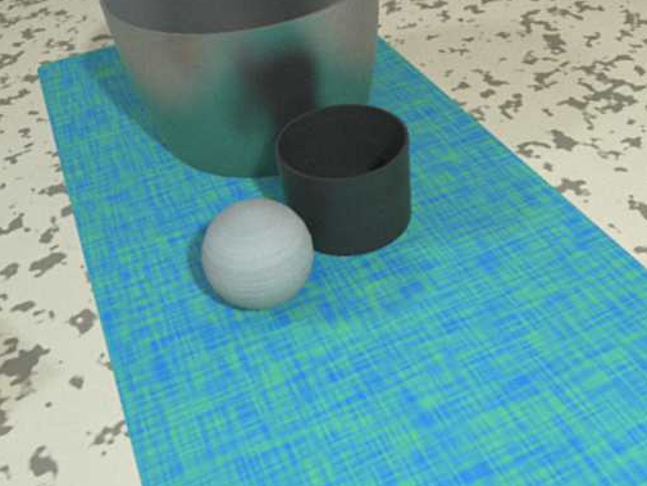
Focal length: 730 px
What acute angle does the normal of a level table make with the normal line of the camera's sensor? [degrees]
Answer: 48 degrees
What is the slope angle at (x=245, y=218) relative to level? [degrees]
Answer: 9 degrees
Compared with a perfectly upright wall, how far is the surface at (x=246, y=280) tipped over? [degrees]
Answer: 16 degrees
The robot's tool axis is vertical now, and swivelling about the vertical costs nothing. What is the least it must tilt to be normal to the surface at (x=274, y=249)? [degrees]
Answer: 50 degrees
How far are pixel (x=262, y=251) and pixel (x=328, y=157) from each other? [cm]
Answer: 9.1cm
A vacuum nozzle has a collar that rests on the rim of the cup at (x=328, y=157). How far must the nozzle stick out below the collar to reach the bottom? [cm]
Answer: 3.4cm
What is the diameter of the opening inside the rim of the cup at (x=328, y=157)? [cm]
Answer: 5.3cm
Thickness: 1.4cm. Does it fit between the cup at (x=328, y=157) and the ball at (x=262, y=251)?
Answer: No
